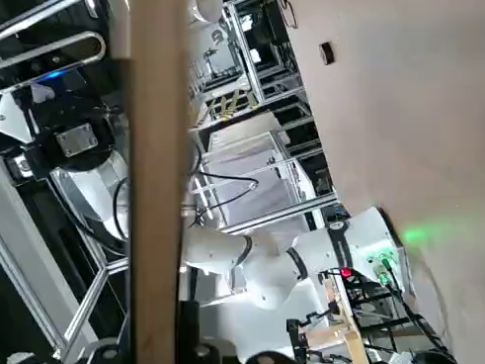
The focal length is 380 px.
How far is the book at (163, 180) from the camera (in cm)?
9.1
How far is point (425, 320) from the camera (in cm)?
94.5
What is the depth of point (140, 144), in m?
0.089
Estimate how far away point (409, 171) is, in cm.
71.8
